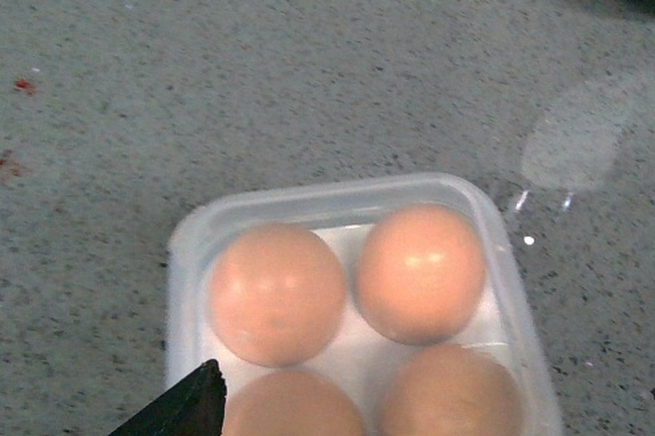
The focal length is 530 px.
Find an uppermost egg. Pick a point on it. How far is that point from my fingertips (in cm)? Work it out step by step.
Where the fingertips would meet: pixel (438, 381), depth ≈ 10.2 cm
Uppermost egg: pixel (421, 262), depth ≈ 15.2 cm
Forward = object depth - fingertip depth = 15.2 - 10.2 = 5.0 cm
Right of the fingertips ≈ 0.0 cm
Down from the fingertips ≈ -2.3 cm
Total distance = √(forward² + right² + down²) = √(5.0² + 0.0² + (-2.3)²) = 5.5 cm
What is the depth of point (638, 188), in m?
0.249
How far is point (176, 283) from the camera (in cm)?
14.8
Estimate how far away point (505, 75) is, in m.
0.276
